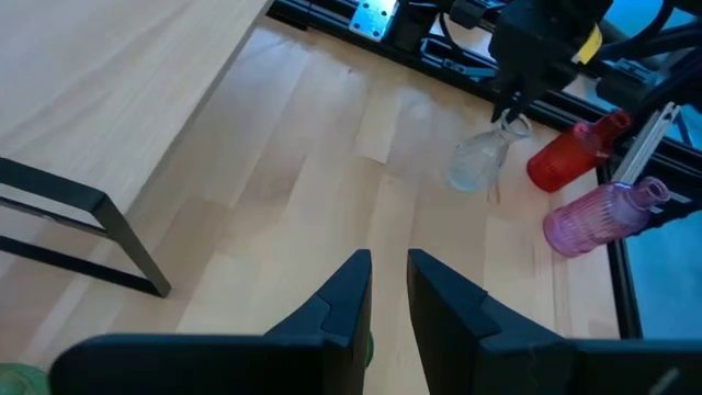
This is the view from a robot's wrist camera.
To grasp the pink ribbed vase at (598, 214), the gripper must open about 2.4 inches.
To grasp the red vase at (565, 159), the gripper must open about 2.3 inches.
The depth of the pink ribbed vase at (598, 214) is 15.7 inches.
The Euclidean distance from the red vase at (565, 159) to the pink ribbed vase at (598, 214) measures 3.4 inches.
